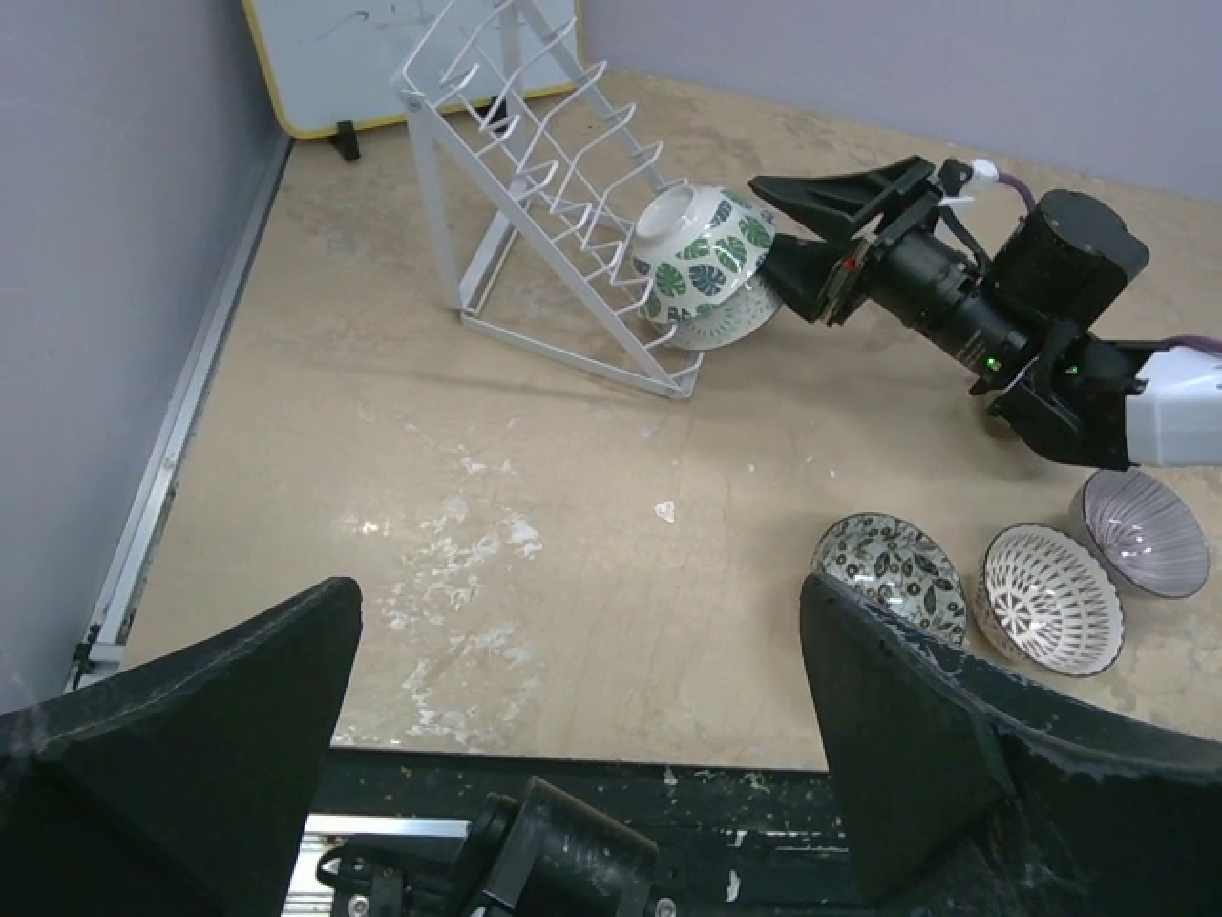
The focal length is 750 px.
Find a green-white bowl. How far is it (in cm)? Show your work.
Pixel: (697, 260)
Edges: (659, 321), (724, 191)
Size in the image = √((724 − 659)² + (321 − 191)²) = 145 px
Actual size ≈ 10.4 cm
Depth = focal length × actual size ÷ size in the image = 750 × 10.4 ÷ 145 = 53.8 cm
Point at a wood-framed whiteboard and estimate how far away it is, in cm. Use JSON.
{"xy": [365, 58], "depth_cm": 62.1}
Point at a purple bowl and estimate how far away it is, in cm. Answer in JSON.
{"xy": [1140, 533], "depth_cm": 61.1}
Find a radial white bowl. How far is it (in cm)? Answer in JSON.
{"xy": [1051, 597], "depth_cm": 56.0}
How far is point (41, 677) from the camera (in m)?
0.427
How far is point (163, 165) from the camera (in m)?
0.507
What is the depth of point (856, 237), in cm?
48.6
